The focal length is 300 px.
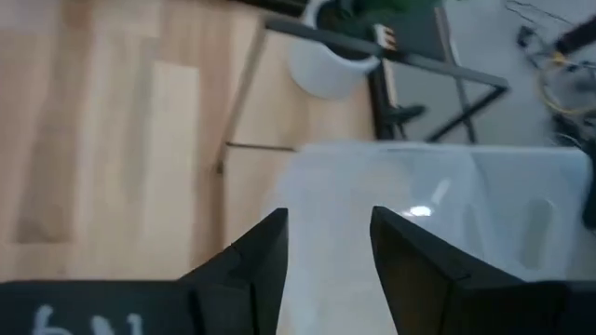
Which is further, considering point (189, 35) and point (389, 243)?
point (189, 35)

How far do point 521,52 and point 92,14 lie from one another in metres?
2.06

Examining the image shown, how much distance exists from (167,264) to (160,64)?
0.20 metres

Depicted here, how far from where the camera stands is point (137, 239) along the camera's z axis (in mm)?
262

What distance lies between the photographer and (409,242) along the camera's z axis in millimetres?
76

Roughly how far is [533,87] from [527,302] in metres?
1.74

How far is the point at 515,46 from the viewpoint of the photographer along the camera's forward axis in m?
1.73

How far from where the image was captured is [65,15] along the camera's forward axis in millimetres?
297

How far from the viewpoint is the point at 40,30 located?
0.28 metres

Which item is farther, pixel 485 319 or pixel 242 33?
pixel 242 33

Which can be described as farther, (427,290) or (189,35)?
(189,35)

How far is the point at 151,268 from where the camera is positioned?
25.9 cm

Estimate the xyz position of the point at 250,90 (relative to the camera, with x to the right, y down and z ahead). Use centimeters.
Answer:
(-5.5, -9.1, 35.3)

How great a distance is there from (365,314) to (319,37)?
0.24 metres

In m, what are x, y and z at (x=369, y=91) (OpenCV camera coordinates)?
(0.099, -0.109, 0.427)

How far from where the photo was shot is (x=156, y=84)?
312 mm

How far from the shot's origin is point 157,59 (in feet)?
1.05
